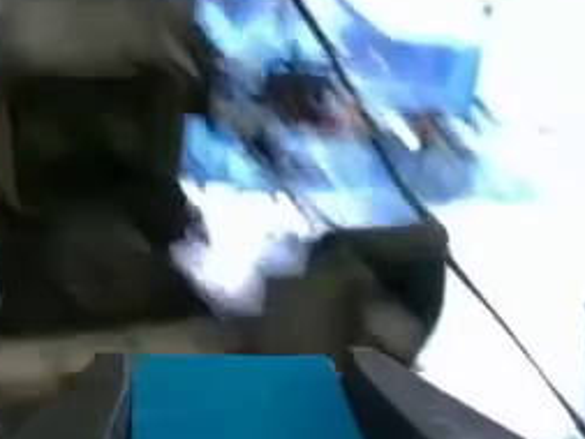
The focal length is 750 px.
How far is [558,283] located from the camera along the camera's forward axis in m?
3.98

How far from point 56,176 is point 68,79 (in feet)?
0.08

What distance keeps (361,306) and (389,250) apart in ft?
0.07

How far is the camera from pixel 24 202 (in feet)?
0.63

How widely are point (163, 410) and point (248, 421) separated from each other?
0.44 inches

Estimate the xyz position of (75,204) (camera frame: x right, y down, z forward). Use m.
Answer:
(-0.058, -0.004, 0.194)

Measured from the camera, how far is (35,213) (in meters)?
0.19

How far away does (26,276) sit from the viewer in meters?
0.18

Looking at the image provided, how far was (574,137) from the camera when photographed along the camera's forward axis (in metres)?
3.97

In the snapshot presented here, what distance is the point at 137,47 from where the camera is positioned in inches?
7.33

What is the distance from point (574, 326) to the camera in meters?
3.71

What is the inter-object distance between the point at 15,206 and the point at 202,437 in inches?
4.77

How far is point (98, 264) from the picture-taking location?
188 mm

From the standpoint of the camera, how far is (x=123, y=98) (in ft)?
0.62

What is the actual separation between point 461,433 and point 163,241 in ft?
0.42

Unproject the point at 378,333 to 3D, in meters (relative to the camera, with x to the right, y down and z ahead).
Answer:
(0.022, 0.030, 0.204)

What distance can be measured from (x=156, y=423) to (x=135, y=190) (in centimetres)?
11.5

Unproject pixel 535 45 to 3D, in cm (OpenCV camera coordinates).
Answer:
(118.1, -86.1, 400.0)
